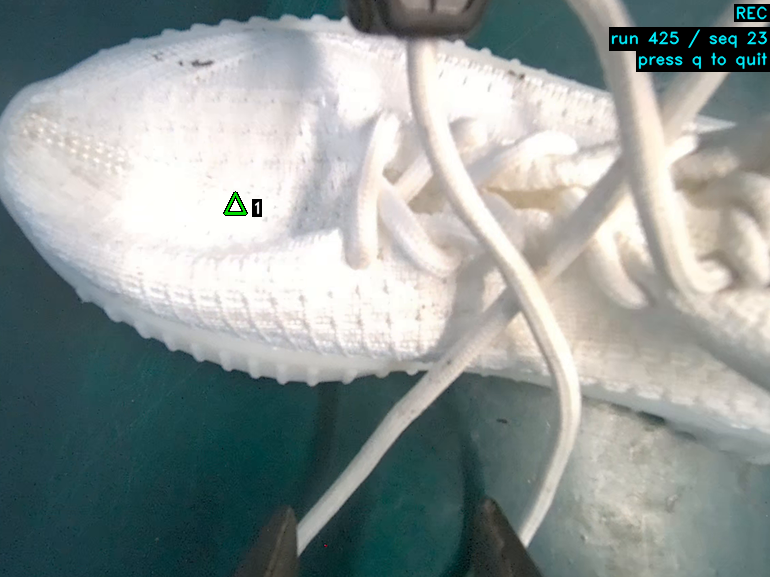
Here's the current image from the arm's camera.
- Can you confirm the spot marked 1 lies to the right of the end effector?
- Nope.
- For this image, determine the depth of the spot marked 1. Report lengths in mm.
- 109 millimetres or so.
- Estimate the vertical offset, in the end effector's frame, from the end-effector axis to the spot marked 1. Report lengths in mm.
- Jog 48 millimetres up.
